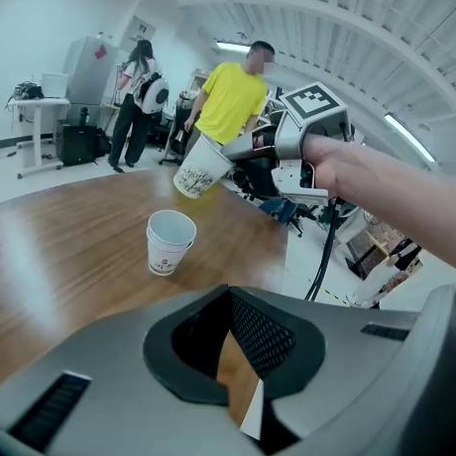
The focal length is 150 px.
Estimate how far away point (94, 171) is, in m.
1.395
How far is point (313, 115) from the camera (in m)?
0.143
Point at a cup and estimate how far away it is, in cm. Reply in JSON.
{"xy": [205, 165], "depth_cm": 21.0}
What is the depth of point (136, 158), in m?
1.822
